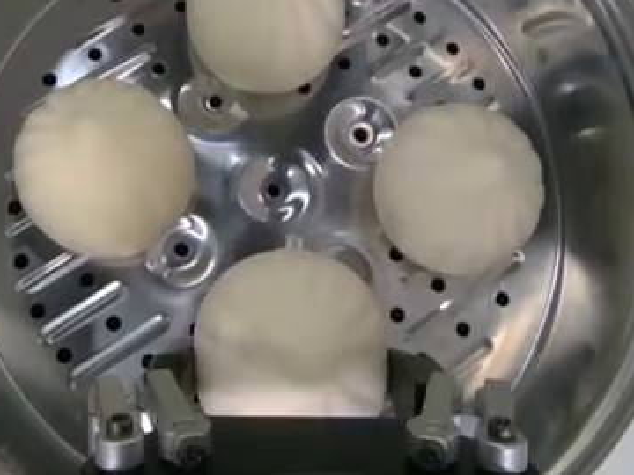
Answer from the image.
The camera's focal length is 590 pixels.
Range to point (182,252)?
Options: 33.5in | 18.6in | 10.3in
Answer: 10.3in
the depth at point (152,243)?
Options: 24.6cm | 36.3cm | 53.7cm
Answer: 24.6cm
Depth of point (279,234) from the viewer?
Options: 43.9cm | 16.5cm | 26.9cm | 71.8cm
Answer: 26.9cm
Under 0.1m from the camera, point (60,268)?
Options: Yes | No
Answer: No
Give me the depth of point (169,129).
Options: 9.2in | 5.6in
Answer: 9.2in
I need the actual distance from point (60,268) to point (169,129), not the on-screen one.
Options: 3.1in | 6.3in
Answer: 3.1in
